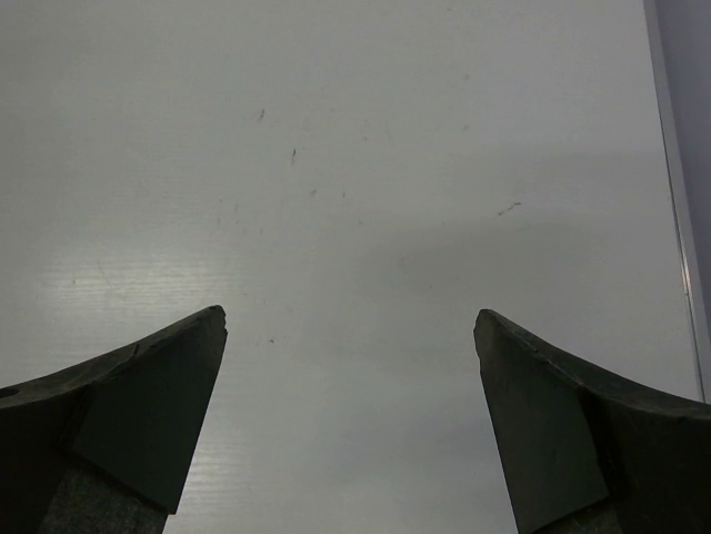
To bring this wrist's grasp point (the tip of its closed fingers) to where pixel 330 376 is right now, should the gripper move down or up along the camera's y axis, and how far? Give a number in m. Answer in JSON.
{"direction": "down", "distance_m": 0.051}

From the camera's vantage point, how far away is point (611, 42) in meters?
0.325

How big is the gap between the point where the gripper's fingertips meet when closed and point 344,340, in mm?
130

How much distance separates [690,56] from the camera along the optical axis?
342 mm

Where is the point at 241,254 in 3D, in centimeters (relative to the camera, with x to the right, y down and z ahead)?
(-7.9, -0.7, 28.0)

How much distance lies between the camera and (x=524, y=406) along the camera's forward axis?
0.103 metres

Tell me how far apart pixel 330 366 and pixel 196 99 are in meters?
0.200

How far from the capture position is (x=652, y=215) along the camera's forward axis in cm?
30.5

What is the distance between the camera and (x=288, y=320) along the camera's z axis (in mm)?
275

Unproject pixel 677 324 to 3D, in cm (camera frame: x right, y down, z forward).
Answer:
(21.2, 4.0, 29.4)

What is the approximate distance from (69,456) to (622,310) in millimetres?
313

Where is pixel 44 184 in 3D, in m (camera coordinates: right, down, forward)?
(-0.206, -0.052, 0.278)

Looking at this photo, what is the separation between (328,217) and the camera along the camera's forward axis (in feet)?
0.944

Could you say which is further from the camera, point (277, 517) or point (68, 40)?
point (68, 40)

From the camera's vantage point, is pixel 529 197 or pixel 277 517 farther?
pixel 529 197

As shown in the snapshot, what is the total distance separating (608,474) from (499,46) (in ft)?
1.056

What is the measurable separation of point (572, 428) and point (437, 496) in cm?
21.6

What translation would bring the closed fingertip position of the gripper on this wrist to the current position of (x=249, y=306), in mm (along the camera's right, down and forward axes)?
(-67, 8, 126)

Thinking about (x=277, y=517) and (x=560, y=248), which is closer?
(x=277, y=517)

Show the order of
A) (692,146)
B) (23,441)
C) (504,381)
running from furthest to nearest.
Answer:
(692,146) → (504,381) → (23,441)

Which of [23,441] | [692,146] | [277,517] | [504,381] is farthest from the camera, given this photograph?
[692,146]

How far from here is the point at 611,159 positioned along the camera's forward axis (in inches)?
12.19

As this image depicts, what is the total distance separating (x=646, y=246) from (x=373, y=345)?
201mm

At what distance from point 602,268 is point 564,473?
249 mm

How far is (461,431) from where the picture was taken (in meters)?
0.272

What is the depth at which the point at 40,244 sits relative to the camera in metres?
0.272

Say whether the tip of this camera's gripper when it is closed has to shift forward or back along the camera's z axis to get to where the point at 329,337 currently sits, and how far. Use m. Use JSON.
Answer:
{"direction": "forward", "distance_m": 0.126}
